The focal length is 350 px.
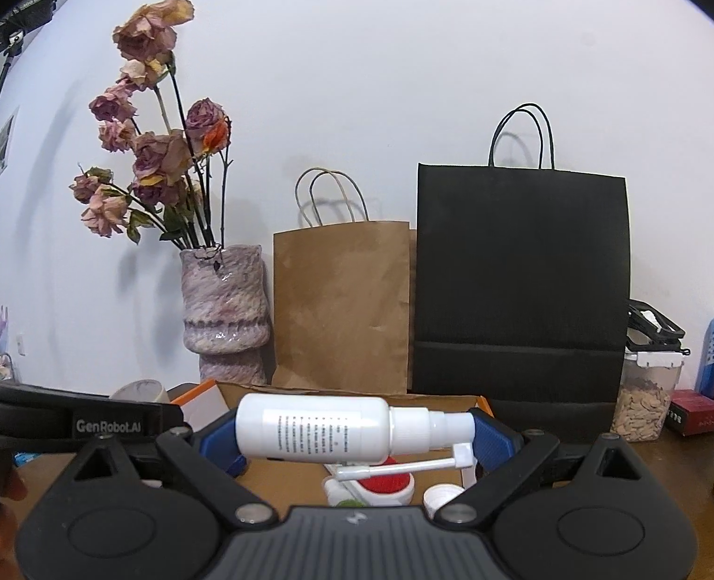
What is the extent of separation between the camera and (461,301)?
36.2cm

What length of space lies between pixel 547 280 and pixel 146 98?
85.7 centimetres

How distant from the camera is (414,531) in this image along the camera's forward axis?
47mm

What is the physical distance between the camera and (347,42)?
0.48 metres

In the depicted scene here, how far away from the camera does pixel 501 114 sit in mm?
426

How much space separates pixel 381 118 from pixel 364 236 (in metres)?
0.20

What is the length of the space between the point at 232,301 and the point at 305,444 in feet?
1.21

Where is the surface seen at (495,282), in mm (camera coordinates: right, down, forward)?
(148, -11, 351)

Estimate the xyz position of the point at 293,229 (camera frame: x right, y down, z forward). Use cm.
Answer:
(-9.0, -8.7, 48.9)

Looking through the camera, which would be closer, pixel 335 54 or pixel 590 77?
pixel 590 77

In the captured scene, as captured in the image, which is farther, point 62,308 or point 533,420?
point 62,308

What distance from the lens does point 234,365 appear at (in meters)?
0.47

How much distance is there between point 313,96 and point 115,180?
51.7 centimetres

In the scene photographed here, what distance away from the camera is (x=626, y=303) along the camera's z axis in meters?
0.30

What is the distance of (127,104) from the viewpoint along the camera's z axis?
1.094ft

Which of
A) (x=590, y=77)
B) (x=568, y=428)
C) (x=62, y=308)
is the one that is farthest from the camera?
(x=62, y=308)

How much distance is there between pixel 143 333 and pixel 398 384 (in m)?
0.57

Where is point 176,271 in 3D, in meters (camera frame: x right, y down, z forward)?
(-0.346, -0.042, 0.608)

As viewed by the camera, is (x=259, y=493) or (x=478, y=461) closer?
(x=478, y=461)

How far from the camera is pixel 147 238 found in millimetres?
627

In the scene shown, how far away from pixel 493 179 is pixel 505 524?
1.201ft

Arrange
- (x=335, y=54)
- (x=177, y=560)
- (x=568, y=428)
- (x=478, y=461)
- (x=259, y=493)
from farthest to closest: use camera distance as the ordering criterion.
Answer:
(x=335, y=54) > (x=568, y=428) > (x=259, y=493) > (x=478, y=461) > (x=177, y=560)

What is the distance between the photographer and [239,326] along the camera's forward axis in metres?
0.45
